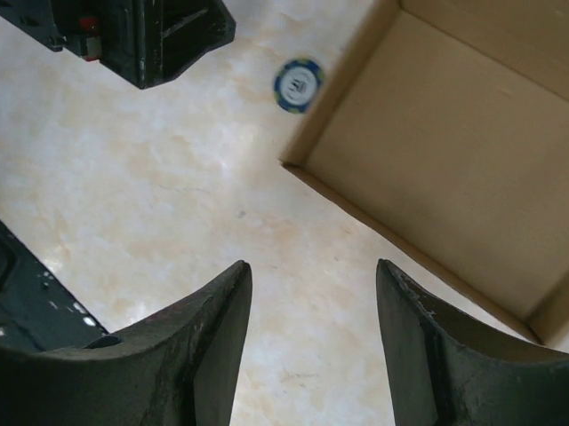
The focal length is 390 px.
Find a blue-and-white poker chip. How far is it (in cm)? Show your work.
Pixel: (299, 80)
Opposite edges: (283, 107), (310, 60)
Apparent size = sqrt((310 - 283)**2 + (107 - 60)**2) = 54 px
Actual size ~ 3.9 cm
Depth = focal length * actual size / apparent size = 390 * 3.9 / 54 = 28.2 cm
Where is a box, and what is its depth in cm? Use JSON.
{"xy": [497, 137], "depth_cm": 24.7}
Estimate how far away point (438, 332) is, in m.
0.081
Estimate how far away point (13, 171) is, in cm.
36.3
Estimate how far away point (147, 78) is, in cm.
17.3
